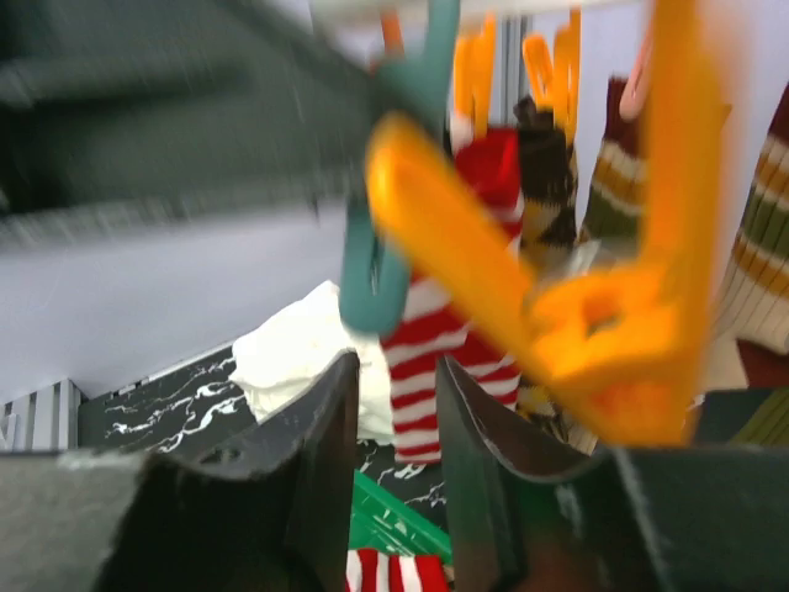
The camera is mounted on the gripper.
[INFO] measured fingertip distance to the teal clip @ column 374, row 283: 5 centimeters
